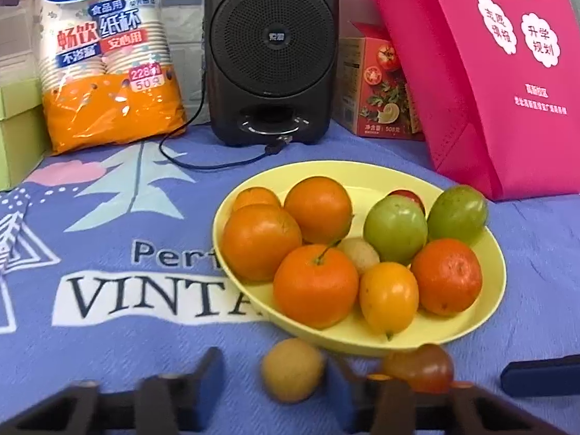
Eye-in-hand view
Does the width of the tan fruit at (292, 365) exceed 4.1 cm?
no
For this image, determine the depth of the blue cloth. In cm, please. Leave out the unit.
18.1
Which of the yellow plate and the tan fruit at (292, 365) is at the front, depth-wise?
tan fruit
